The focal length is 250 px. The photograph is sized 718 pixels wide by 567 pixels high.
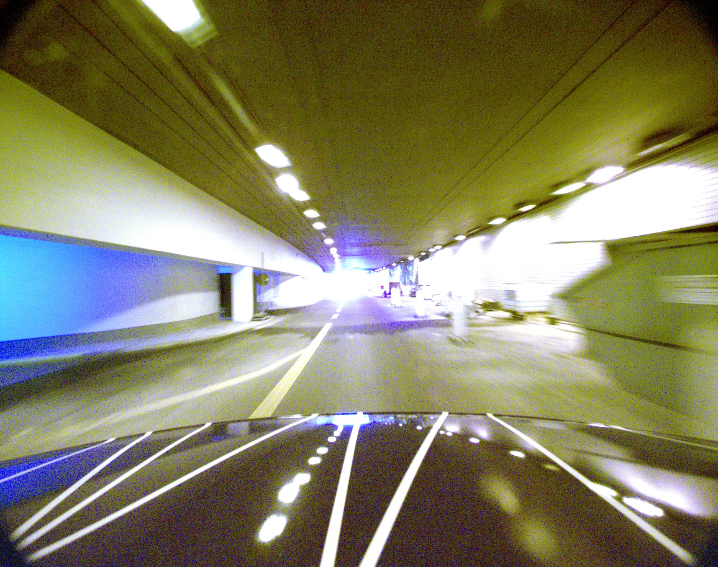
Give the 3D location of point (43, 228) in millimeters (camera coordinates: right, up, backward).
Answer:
(-4672, 846, -3714)

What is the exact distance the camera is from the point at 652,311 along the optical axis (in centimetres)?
290

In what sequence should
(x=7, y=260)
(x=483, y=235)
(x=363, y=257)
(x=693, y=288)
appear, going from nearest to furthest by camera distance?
1. (x=693, y=288)
2. (x=7, y=260)
3. (x=483, y=235)
4. (x=363, y=257)

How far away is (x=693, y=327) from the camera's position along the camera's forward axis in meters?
2.59

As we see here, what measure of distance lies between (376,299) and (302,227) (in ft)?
47.8

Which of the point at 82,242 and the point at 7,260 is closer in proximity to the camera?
the point at 82,242

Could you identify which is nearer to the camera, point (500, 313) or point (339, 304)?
point (500, 313)

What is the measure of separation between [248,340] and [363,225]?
7.08m

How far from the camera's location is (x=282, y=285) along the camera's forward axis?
18.6 meters

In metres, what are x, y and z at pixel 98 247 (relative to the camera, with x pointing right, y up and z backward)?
(-4.66, 0.70, -4.48)

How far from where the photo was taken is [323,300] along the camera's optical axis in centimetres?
2594

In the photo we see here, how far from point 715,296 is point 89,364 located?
422 inches

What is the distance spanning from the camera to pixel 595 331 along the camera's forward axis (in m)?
3.71

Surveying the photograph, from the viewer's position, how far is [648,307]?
296 cm

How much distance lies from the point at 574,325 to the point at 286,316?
40.3ft

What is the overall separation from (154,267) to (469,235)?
15426 mm

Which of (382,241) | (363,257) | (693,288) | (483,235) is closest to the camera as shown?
(693,288)

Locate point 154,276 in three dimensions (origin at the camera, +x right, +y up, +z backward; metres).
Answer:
(-6.46, 0.31, -7.92)

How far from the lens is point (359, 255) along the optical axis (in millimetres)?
24657

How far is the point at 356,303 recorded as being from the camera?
2082cm

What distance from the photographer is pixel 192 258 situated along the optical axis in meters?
6.96

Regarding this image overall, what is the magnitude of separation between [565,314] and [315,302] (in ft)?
67.6

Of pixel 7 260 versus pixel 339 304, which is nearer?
pixel 7 260
